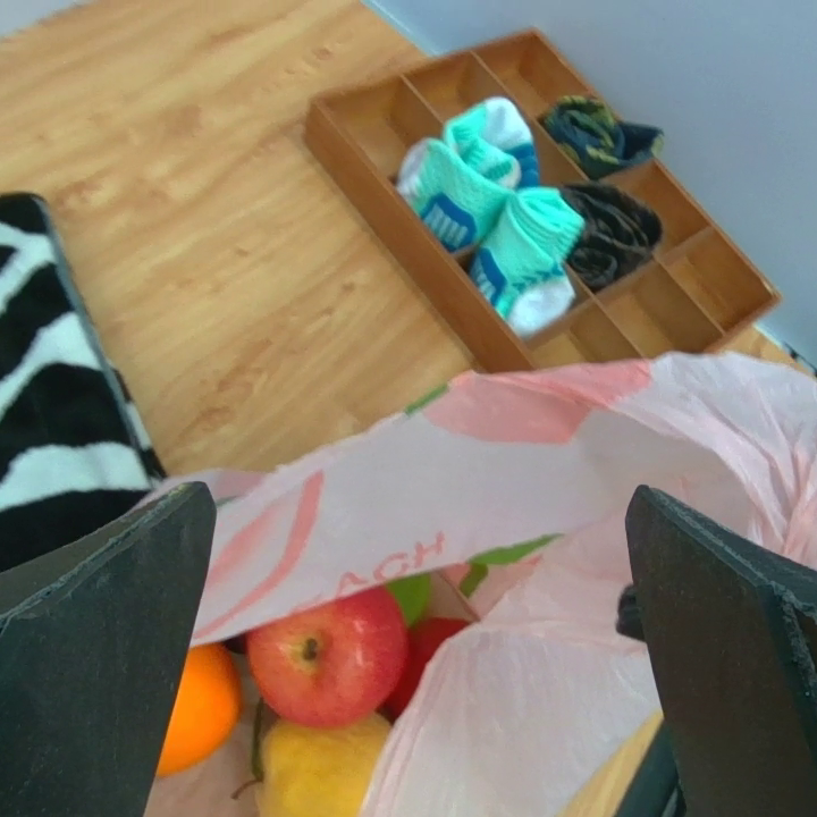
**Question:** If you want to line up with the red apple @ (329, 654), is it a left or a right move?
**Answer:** Looks like left.

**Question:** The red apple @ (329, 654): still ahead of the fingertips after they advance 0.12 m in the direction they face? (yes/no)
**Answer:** no

